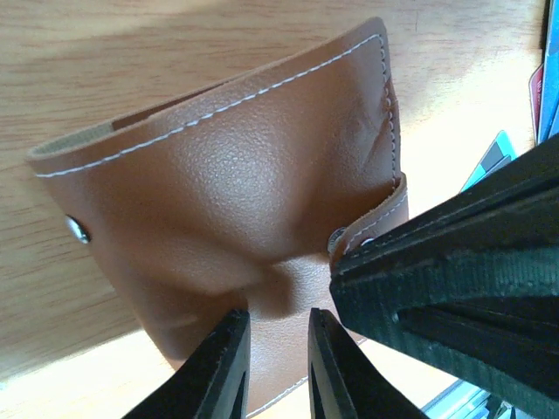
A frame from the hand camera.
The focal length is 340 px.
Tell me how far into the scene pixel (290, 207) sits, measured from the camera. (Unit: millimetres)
84 millimetres
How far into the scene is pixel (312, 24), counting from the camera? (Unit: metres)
0.084 metres
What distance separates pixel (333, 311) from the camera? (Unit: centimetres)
10.8 centimetres
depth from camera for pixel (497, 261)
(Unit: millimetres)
53 millimetres
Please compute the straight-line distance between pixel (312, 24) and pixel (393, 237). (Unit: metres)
0.055 metres
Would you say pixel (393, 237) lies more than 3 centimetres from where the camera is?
yes
